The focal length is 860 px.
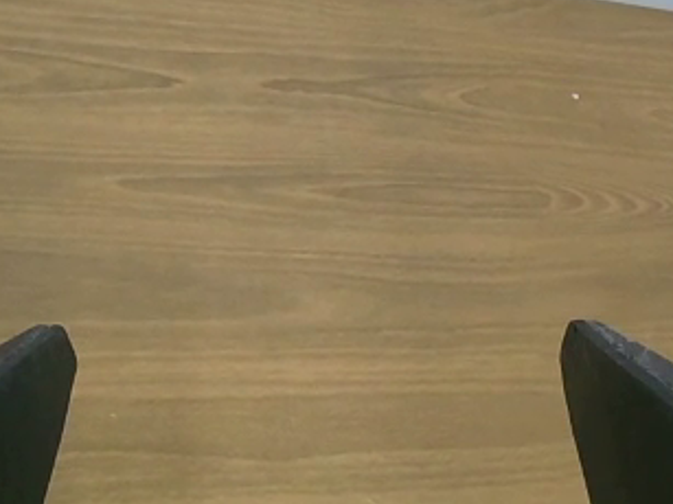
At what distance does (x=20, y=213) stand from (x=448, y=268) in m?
0.24

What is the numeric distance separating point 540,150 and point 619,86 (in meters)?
0.10

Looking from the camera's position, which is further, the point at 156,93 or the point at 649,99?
the point at 649,99

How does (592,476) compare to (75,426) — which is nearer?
(592,476)

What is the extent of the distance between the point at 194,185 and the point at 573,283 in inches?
9.41

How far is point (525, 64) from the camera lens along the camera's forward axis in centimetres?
60.3

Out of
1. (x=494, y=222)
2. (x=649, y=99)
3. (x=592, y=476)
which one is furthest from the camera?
(x=649, y=99)

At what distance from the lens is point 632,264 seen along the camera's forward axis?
21.63 inches

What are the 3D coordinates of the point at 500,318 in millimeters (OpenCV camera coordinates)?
(96, 38, 502)

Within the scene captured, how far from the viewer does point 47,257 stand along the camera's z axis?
17.20 inches

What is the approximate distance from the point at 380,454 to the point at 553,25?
1.173ft

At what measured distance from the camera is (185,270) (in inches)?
17.99

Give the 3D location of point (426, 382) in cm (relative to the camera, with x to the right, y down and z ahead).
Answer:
(4.9, 7.0, 47.0)

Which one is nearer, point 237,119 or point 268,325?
point 268,325

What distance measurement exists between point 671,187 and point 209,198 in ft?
1.06

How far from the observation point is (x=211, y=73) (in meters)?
0.52

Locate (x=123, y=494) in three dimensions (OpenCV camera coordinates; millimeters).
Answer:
(-100, 112, 398)

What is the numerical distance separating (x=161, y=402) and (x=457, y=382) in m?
0.16

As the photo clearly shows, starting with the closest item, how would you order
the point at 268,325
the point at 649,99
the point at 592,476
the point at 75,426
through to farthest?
the point at 592,476 < the point at 75,426 < the point at 268,325 < the point at 649,99

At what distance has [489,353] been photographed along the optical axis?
19.28 inches

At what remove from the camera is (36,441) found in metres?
0.13

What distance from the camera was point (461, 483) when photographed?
0.45m

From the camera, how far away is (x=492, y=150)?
55.8 centimetres
